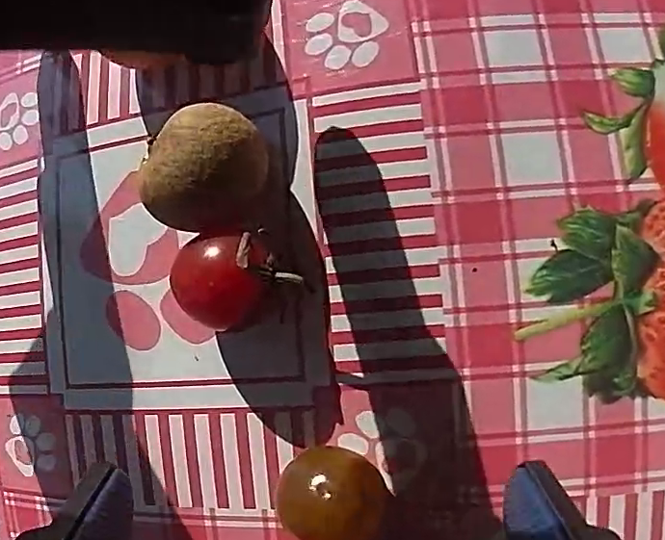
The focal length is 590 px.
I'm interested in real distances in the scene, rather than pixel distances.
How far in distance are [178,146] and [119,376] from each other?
0.203 feet

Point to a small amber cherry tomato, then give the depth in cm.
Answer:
(332, 499), 10.9 cm

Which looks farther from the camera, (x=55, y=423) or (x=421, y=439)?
(x=55, y=423)

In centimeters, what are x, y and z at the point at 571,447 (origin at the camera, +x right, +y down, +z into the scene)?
(5.2, 3.7, 11.6)

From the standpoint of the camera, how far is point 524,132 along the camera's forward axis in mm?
123

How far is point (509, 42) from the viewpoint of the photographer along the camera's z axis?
12.5 centimetres

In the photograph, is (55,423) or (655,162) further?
(55,423)

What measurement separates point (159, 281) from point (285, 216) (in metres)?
0.035

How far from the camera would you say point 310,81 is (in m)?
0.134

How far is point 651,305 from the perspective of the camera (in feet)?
0.376

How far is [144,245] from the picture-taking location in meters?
0.141

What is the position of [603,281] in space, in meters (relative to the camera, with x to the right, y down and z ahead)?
(0.058, 0.002, 0.118)

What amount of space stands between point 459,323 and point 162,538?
3.56 inches

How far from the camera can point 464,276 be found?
0.124 metres

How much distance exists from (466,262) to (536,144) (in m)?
0.030

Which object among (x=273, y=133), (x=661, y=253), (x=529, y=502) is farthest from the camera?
(x=273, y=133)

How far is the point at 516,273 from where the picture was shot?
4.80 inches

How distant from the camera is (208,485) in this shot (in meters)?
0.133
